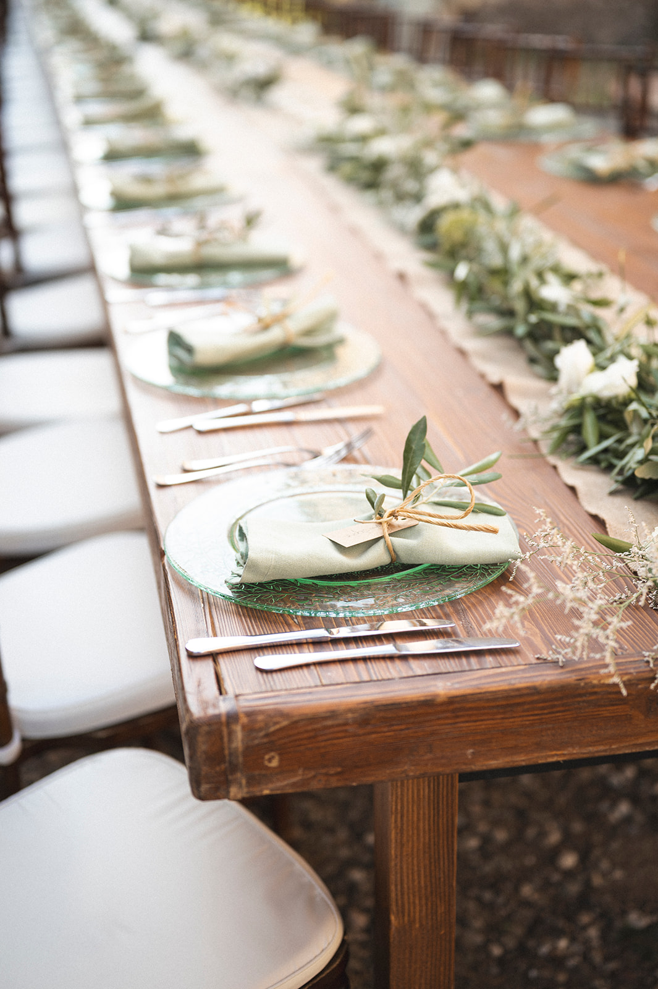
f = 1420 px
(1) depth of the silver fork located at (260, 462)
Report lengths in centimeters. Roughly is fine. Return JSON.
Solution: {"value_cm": 139}
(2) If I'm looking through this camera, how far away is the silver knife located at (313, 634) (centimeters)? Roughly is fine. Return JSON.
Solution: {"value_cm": 113}
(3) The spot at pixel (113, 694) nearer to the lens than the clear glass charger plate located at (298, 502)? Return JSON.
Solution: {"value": false}
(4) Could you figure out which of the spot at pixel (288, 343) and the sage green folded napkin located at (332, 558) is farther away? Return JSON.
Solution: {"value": "spot at pixel (288, 343)"}
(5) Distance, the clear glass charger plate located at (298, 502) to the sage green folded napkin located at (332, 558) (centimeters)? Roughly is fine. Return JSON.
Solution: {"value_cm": 11}
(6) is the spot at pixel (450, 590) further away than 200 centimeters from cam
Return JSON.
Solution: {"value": false}
